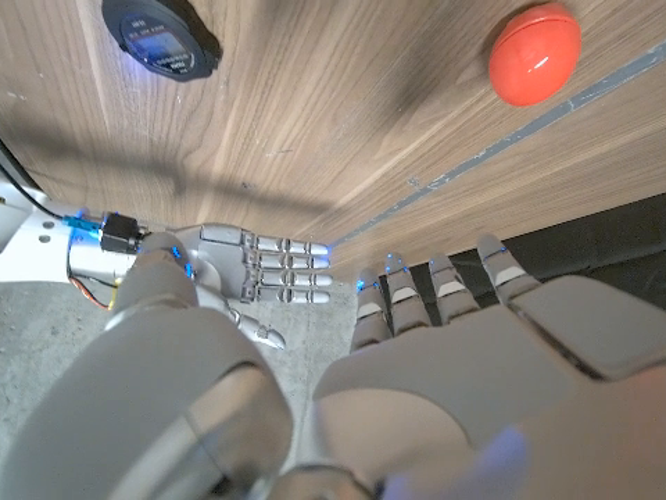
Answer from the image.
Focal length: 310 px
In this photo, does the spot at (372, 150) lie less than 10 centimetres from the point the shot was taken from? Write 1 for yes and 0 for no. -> 0
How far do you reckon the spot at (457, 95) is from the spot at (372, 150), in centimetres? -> approximately 10.9 centimetres
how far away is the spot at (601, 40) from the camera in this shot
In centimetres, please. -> approximately 20.2 centimetres
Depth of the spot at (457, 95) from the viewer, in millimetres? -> approximately 260 millimetres
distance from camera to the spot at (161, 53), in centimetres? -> approximately 23.7 centimetres
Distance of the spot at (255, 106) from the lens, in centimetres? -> approximately 30.3 centimetres
